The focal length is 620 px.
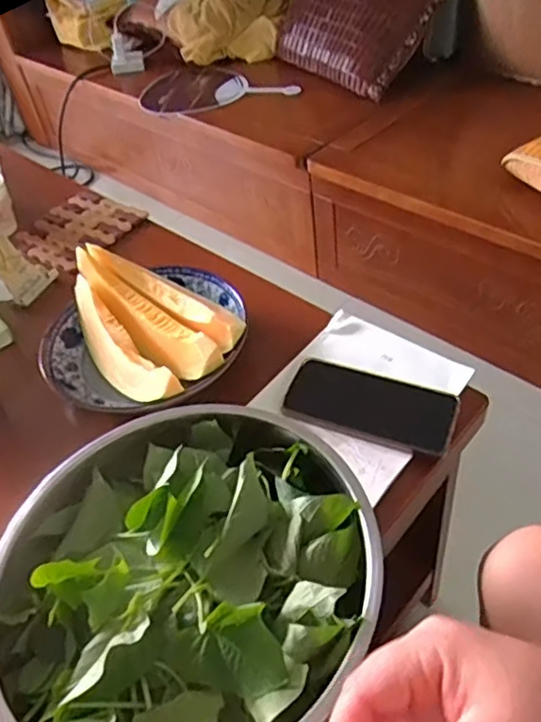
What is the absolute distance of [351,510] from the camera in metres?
0.448

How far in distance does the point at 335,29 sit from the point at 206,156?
392mm

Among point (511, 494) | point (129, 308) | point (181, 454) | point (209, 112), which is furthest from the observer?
point (209, 112)

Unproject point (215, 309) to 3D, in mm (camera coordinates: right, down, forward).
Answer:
(-58, -56, 658)

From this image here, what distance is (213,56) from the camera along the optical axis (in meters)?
1.517

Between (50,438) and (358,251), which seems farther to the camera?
(358,251)

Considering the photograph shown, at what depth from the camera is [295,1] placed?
1386 mm

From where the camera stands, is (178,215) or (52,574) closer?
(52,574)

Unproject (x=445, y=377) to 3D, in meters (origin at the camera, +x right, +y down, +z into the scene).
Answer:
(0.171, 0.016, 0.602)

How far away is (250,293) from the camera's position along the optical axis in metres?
0.770

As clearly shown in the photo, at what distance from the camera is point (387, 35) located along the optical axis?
121.2cm

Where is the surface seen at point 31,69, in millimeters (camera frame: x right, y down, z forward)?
(-712, -870, 1823)

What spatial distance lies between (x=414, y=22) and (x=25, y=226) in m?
0.882

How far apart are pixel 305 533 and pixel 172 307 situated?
31.5 centimetres

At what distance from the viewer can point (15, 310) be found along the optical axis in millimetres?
783

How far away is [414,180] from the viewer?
1254mm

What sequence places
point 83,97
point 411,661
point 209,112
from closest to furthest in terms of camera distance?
point 411,661 < point 209,112 < point 83,97

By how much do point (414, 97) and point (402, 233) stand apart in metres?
0.436

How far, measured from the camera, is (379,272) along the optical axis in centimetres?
121.5

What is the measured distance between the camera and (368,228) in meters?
1.163

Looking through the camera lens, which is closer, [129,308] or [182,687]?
[182,687]

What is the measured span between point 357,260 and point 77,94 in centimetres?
93.7

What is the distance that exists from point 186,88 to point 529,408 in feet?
3.420
